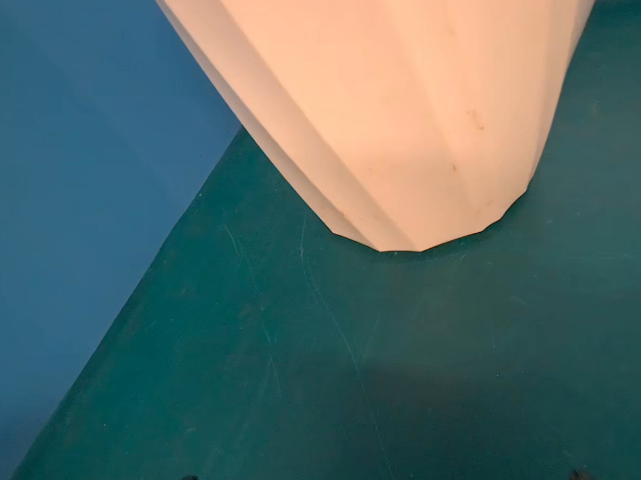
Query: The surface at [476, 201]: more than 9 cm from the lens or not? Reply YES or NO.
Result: YES
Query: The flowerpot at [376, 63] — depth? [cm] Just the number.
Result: 10.5
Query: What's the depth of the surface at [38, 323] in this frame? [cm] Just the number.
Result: 24.0
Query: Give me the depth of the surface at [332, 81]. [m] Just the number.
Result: 0.111
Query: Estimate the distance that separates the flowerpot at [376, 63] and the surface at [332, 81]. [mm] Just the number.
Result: 14
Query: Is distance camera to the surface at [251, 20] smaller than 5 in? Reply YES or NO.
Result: YES
